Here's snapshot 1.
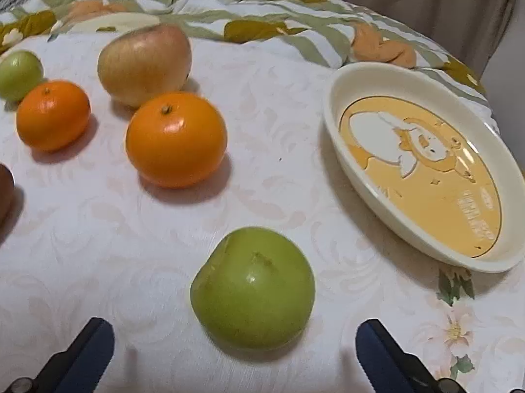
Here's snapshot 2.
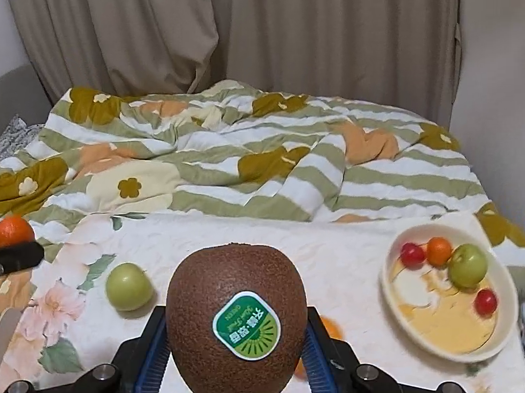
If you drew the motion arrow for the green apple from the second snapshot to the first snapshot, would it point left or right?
left

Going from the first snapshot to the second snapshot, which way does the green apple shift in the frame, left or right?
right

